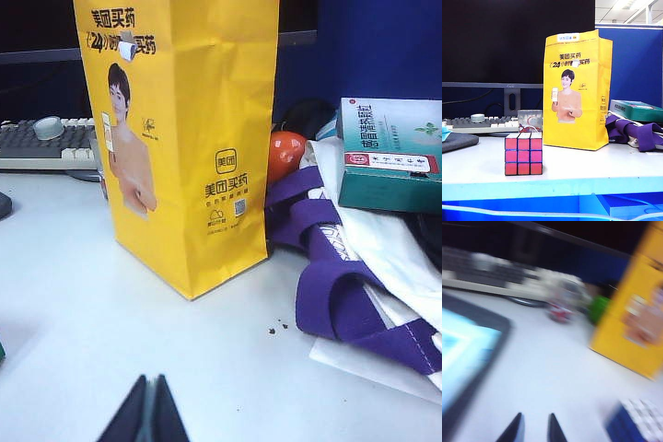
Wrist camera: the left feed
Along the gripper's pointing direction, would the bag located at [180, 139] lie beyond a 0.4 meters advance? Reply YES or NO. NO.
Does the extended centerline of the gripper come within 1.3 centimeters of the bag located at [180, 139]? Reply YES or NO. NO.
